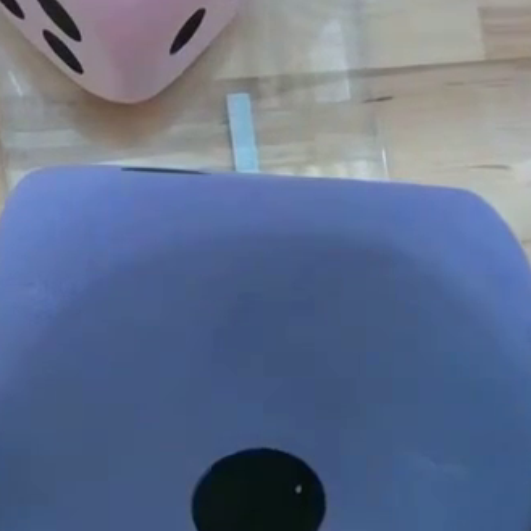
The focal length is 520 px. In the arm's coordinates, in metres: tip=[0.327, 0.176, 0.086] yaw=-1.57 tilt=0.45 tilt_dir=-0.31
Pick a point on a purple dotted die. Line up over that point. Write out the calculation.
Purple dotted die: at (259, 362)
Where the gripper would land: (237, 376)
Offset right in the picture ≈ -0.008 m (measured in the arm's xy plane; from this camera angle, the point appears right of the landing spot)
Offset up in the picture ≈ 0.007 m
Picture right, in the arm's axes = (cos(yaw), sin(yaw)) = (cos(-1.57), sin(-1.57)) = (0.001, -1.000)
Picture up, in the arm's axes = (-sin(yaw), cos(yaw)) = (1.000, 0.001)
Move = offset right × picture right + offset up × picture up = -0.008 × (0.001, -1.000) + 0.007 × (1.000, 0.001) = (0.007, 0.008) m
New position = tip + move = (0.327, 0.176) + (0.007, 0.008) = (0.334, 0.184) m
Length of the move = √(0.007² + 0.008²) = 0.011 m
Lined up before moving (within 0.02 m)? 0.011 < 0.02, so yes
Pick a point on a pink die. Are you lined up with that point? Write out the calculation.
Pink die: at (121, 29)
Where the gripper would land: (237, 376)
Offset right in the picture ≈ -0.025 m
Offset up in the picture ≈ 0.087 m
Picture right, in the arm's axes = (cos(yaw), sin(yaw)) = (cos(-1.57), sin(-1.57)) = (0.001, -1.000)
Picture up, in the arm's axes = (-sin(yaw), cos(yaw)) = (1.000, 0.001)
Move = offset right × picture right + offset up × picture up = -0.025 × (0.001, -1.000) + 0.087 × (1.000, 0.001) = (0.087, 0.025) m
New position = tip + move = (0.327, 0.176) + (0.087, 0.025) = (0.414, 0.201) m
Length of the move = √(0.087² + 0.025²) = 0.091 m
Lined up (within 0.02 m)? 0.091 ≥ 0.02, so no
